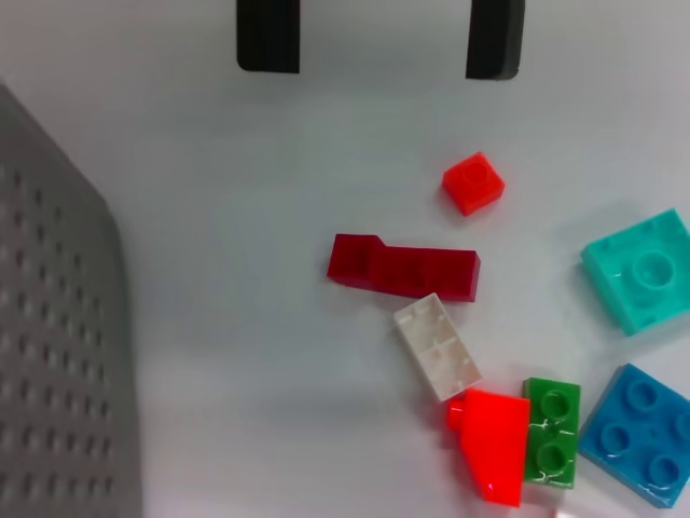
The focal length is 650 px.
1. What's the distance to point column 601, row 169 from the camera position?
It's roughly 23.3 centimeters from the lens.
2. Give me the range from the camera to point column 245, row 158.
About 24.5 centimeters.
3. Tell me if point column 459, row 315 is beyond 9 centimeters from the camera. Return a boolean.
true
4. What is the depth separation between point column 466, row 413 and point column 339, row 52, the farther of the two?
5.5 centimeters behind.
